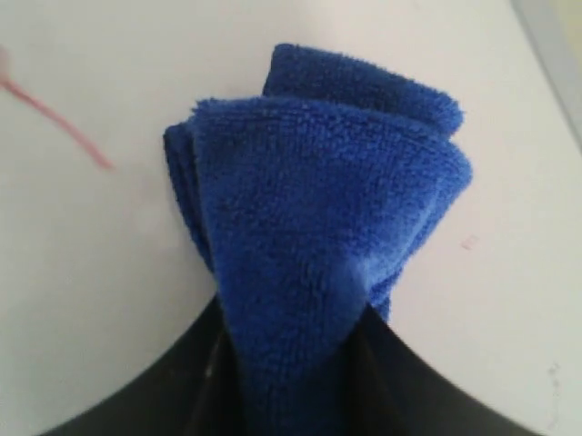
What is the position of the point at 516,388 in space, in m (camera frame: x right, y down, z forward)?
(0.090, 0.075, 0.180)

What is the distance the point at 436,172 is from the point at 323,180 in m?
0.027

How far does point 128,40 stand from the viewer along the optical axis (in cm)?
12.7

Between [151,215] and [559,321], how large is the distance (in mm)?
170

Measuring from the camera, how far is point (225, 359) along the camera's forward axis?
86mm

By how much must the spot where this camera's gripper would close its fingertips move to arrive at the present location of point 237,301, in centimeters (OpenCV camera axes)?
(-0.9, -1.2, -3.4)

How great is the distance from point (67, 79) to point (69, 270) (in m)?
0.052

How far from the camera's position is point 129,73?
127 millimetres

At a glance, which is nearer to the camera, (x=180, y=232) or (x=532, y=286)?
(x=180, y=232)

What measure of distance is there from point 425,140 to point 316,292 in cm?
4.0

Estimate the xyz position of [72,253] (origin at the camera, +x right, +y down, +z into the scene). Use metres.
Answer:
(-0.059, 0.015, 0.123)

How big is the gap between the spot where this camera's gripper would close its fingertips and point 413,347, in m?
0.063

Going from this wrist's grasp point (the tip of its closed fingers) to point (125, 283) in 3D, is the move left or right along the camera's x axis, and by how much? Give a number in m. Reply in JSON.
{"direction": "left", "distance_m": 0.046}

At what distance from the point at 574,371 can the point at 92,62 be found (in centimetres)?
21.7

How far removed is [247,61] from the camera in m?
0.139

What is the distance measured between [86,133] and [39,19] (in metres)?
0.032

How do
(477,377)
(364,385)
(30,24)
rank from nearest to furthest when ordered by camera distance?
(364,385) < (30,24) < (477,377)

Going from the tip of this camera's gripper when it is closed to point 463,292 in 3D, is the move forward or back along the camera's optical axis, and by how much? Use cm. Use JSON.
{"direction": "forward", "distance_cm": 5.0}

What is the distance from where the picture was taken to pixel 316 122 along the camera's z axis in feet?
0.290

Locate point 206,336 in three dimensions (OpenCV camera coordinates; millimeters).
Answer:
(-16, 27, 89)

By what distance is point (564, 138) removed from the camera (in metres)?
0.188

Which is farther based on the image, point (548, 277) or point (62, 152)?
point (548, 277)

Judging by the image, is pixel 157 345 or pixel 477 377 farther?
pixel 477 377

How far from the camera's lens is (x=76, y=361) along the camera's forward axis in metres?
0.124

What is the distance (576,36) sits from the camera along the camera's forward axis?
0.185 metres

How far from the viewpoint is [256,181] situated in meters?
0.087

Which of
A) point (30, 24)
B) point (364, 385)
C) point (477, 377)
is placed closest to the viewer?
point (364, 385)
